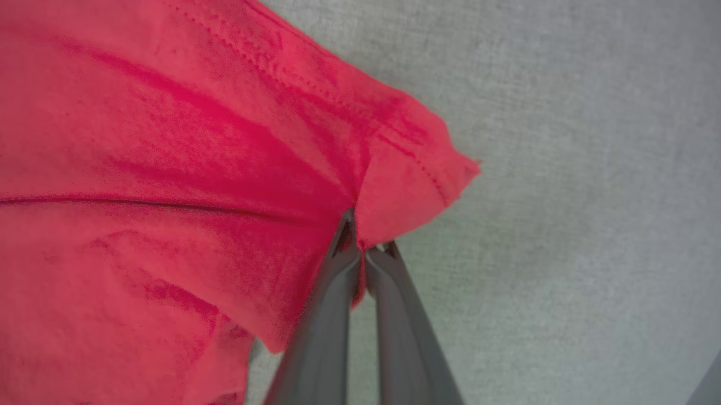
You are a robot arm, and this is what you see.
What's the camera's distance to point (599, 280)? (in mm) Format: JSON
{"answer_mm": 137}
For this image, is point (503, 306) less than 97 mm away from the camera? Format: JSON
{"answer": false}
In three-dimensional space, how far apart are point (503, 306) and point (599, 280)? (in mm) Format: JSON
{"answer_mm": 55}
